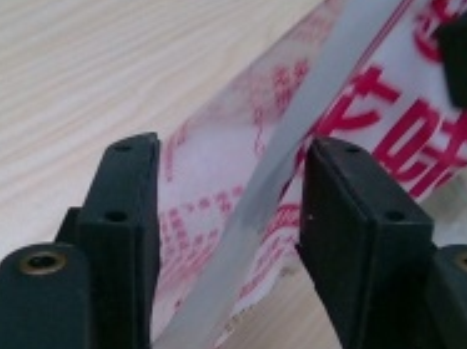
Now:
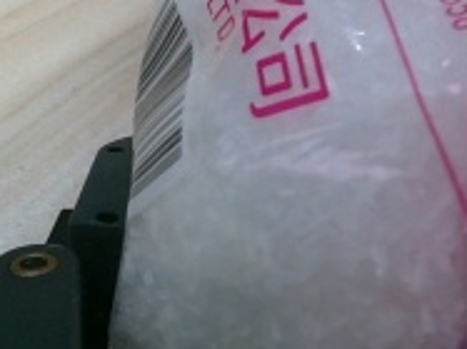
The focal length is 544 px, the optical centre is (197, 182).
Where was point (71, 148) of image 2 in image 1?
hidden
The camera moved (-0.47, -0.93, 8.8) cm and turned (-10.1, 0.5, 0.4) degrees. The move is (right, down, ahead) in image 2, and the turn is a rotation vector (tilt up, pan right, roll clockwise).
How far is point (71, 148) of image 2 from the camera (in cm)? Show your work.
In image 1: hidden, so can't triangulate
Depth by eye ~ 14.0 cm
